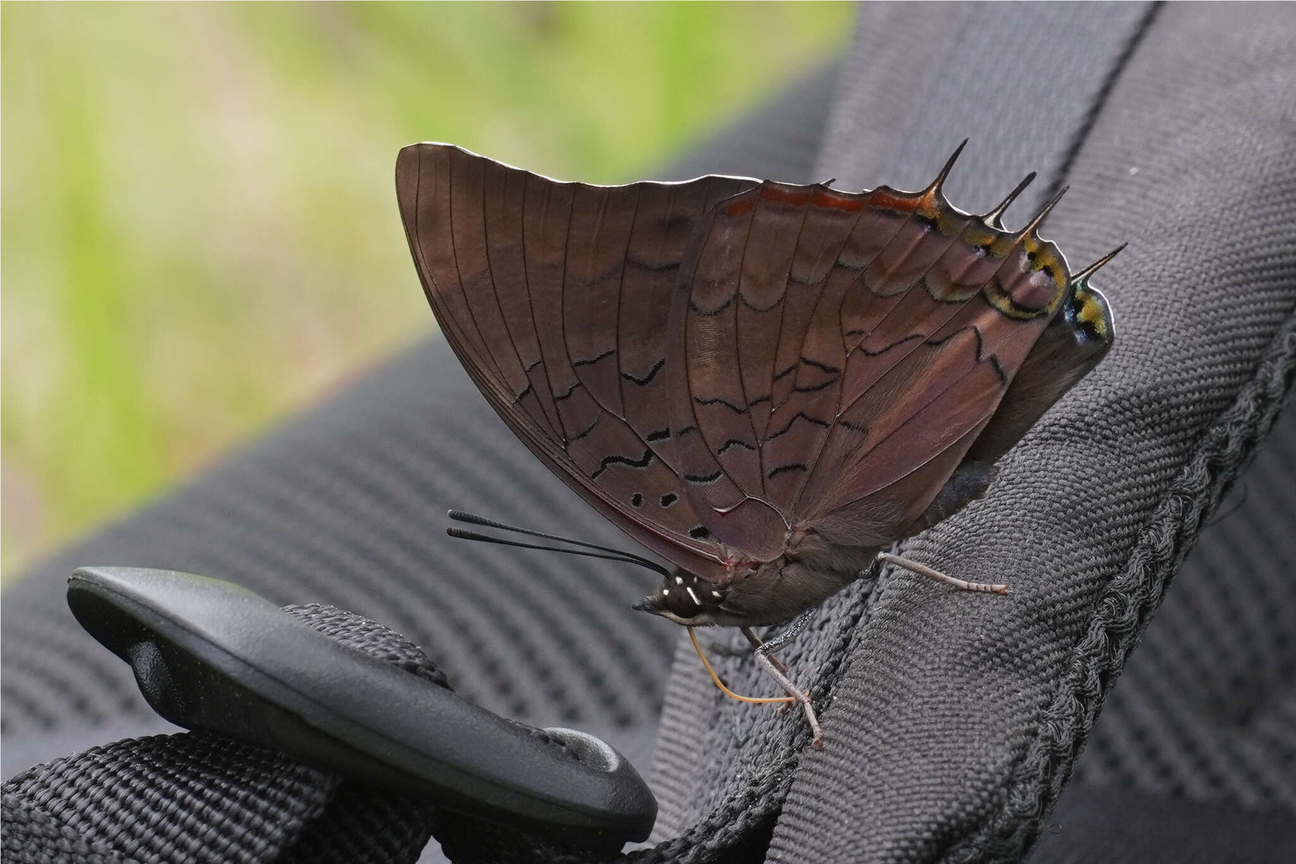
Query: How wide should I open the fingers to get around the brown butterfly at pixel [749, 360] (millimetres)?
Result: 42mm
Query: From end to end, how long is the plastic buckle piece (millimetres)?
Result: 34mm
Query: Compute the depth of the brown butterfly at pixel [749, 360] in camera coordinates. I need it in millimetres.
Result: 137mm
